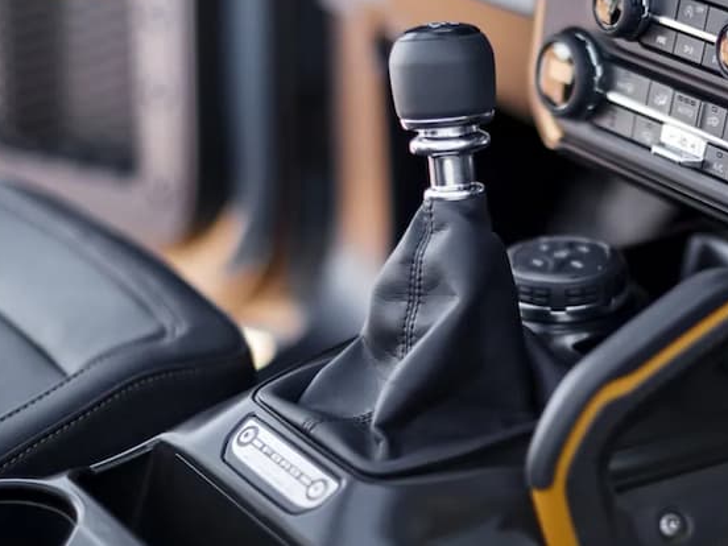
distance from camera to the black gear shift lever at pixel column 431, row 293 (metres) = 1.10
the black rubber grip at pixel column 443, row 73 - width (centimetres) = 5
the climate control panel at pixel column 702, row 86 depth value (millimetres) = 1216
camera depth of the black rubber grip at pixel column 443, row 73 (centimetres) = 109
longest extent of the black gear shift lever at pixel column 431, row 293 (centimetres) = 21
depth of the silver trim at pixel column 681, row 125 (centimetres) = 124
